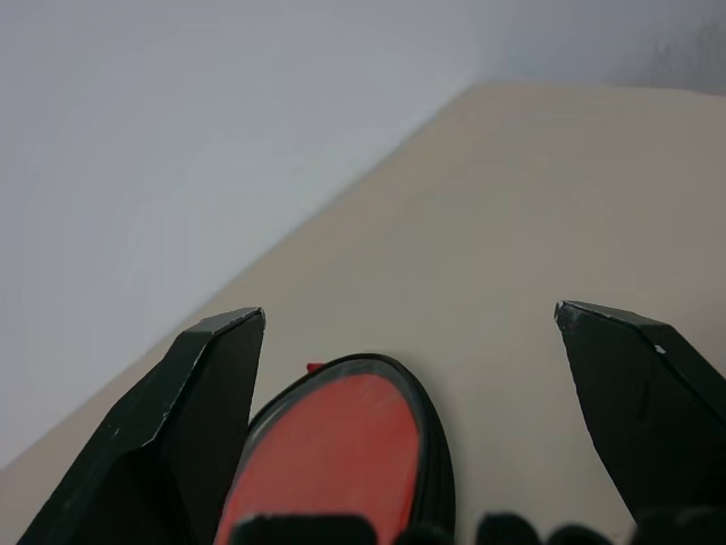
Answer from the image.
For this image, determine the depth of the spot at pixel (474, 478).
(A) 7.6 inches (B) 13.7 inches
(A) 7.6 inches
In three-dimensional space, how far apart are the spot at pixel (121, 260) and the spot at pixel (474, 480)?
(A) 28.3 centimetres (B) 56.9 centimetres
(B) 56.9 centimetres
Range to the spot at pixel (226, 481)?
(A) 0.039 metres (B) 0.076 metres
(B) 0.076 metres
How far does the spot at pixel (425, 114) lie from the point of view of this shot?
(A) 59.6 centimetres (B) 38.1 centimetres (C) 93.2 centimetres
(A) 59.6 centimetres
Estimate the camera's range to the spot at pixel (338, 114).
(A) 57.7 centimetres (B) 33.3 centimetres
(A) 57.7 centimetres
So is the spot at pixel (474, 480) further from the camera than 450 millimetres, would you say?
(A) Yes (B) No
(B) No
